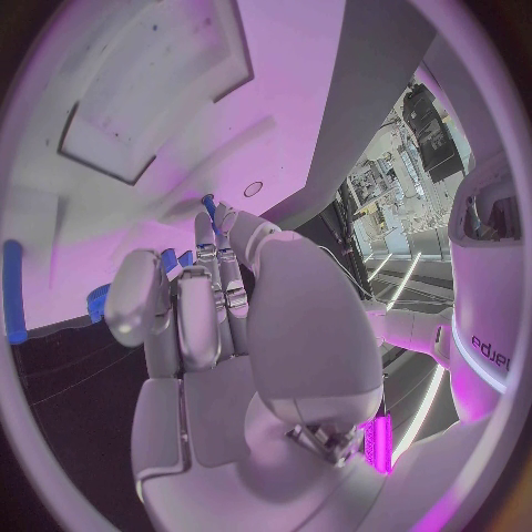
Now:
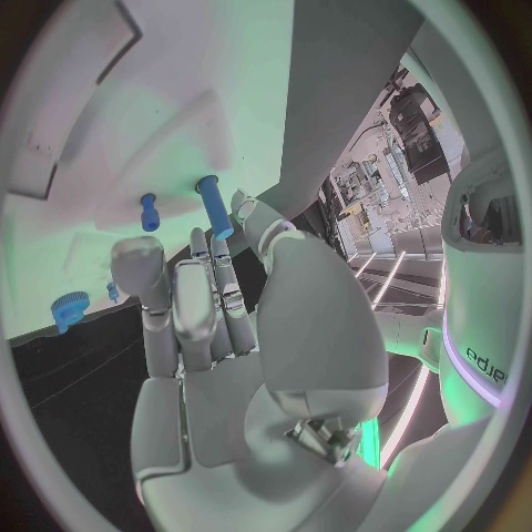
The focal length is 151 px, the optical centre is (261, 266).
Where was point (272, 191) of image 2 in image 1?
[297, 194]
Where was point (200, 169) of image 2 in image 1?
[252, 176]
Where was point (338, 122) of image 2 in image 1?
[357, 133]
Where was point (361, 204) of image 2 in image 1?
[377, 203]
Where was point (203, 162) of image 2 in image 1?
[253, 171]
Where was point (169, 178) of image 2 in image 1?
[226, 183]
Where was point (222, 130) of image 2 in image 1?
[271, 146]
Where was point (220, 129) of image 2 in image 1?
[270, 145]
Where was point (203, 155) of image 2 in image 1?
[254, 165]
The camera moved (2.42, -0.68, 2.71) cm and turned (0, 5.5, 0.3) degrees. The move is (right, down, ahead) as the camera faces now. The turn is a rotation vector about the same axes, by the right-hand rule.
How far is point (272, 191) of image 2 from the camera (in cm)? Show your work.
In image 1: (297, 194)
Lens distortion: too large to triangulate
Depth ≈ 24.1 cm
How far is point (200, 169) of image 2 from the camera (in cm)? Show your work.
In image 1: (252, 176)
Lens distortion: too large to triangulate
Depth ≈ 10.2 cm
